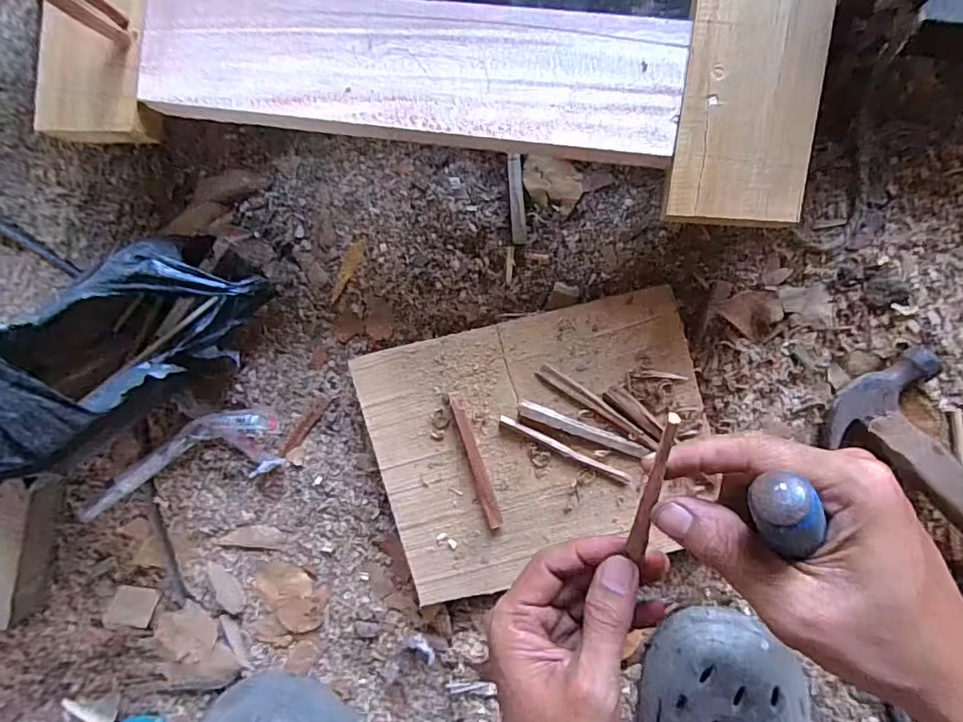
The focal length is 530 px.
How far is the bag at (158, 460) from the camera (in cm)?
45.6
